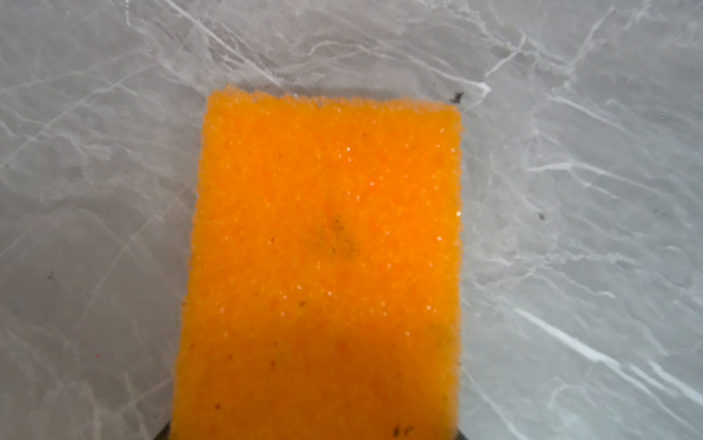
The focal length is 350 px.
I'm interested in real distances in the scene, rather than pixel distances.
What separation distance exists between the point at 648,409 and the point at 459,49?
0.116 m

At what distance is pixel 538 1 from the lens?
0.130 meters

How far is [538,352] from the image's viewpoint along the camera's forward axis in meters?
0.108

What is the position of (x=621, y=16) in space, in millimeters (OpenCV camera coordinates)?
(90, -64, 133)

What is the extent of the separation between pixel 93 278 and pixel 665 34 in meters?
0.200

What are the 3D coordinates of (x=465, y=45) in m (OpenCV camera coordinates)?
(0.037, -0.054, 0.124)

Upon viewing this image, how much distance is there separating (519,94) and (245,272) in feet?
0.337

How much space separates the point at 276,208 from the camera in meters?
0.086

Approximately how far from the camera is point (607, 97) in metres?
0.126

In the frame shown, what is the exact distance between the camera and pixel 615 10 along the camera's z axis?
133mm

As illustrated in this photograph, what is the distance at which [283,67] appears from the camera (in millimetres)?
115

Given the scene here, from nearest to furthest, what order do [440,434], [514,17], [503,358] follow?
[440,434], [503,358], [514,17]

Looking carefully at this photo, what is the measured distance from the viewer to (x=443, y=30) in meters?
0.124

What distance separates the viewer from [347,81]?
117 mm

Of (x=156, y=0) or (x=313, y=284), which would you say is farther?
(x=156, y=0)

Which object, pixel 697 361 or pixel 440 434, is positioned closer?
pixel 440 434

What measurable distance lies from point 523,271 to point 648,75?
7.6cm

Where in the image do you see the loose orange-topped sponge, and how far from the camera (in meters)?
(320,279), 0.083 meters
